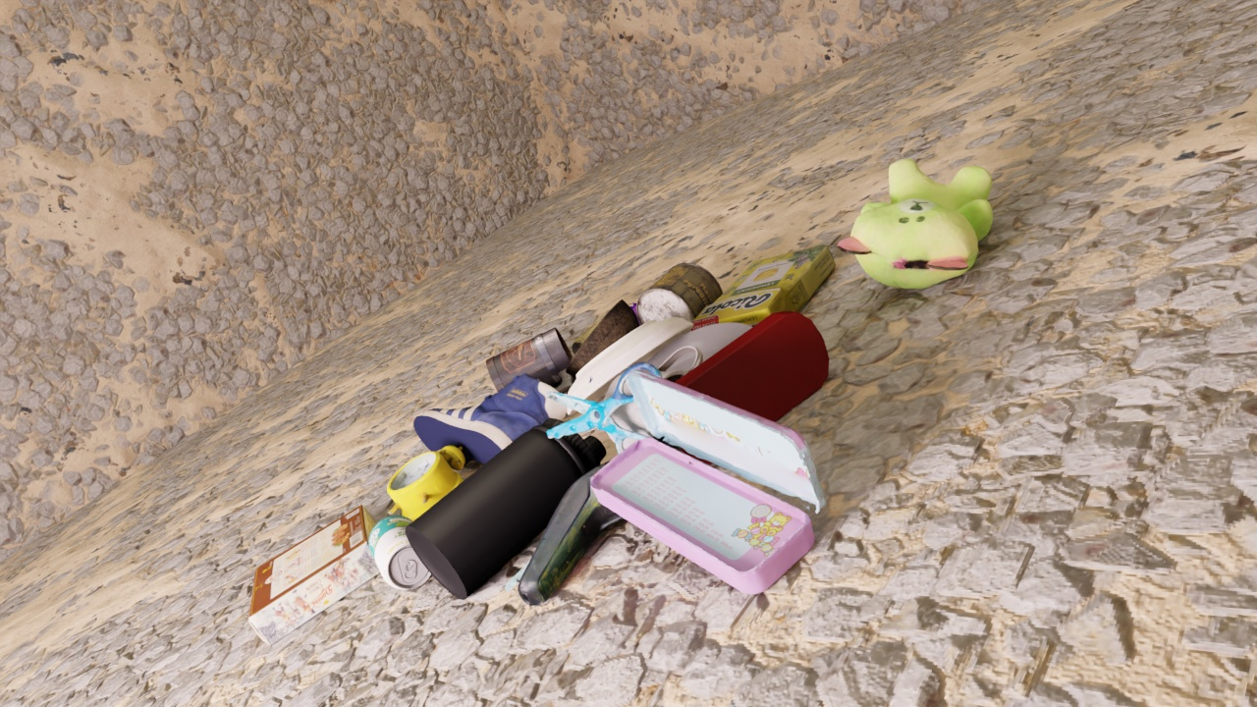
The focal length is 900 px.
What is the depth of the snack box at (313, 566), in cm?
102.7
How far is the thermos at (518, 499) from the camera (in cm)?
87.3
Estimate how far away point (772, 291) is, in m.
1.096
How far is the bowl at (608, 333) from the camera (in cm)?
118.1
